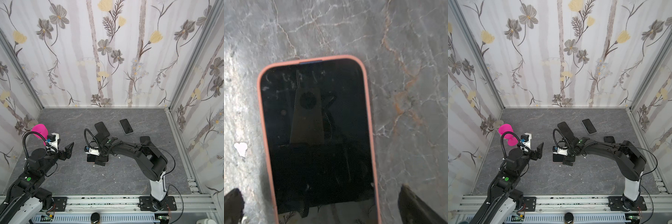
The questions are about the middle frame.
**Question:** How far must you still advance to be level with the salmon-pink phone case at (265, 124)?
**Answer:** 2.9cm.

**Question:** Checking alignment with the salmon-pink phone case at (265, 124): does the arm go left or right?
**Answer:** Left.

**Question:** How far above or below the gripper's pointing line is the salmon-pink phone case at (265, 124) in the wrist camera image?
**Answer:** Up: 3.1cm.

